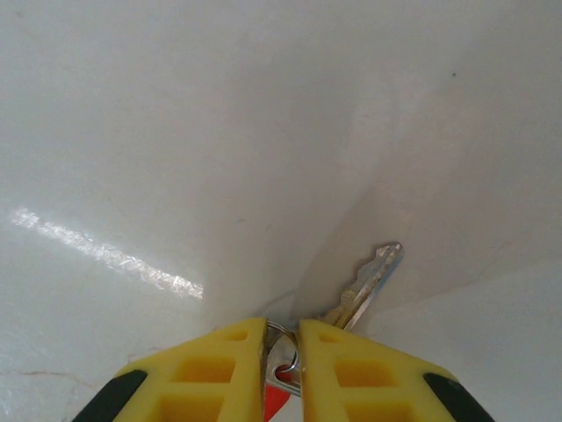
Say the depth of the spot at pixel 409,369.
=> It's about 2.6 inches away.
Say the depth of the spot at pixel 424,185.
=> It's about 3.3 inches away.
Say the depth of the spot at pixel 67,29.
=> It's about 3.0 inches away.
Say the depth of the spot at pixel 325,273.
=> It's about 3.6 inches away.
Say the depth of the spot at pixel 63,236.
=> It's about 3.6 inches away.
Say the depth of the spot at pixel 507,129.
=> It's about 3.2 inches away.
